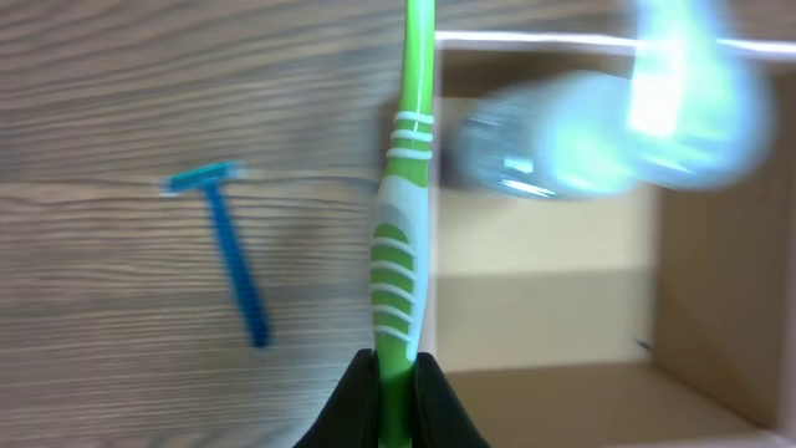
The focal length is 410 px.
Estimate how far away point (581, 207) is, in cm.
27.2
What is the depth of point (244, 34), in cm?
23.9
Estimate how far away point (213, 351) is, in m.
0.253
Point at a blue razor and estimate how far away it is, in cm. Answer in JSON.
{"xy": [205, 178], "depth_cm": 24.3}
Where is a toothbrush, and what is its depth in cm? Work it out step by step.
Pixel: (399, 244)
Edge pixels: (375, 222), (428, 224)
Span in the image = sqrt((428 - 375)**2 + (224 - 222)**2) = 53 px
True span ~ 1.2 cm
Distance from the camera = focal length * true span / span in the image = 410 * 1.2 / 53 = 9.3 cm
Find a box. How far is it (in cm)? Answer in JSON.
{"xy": [612, 316], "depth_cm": 28.1}
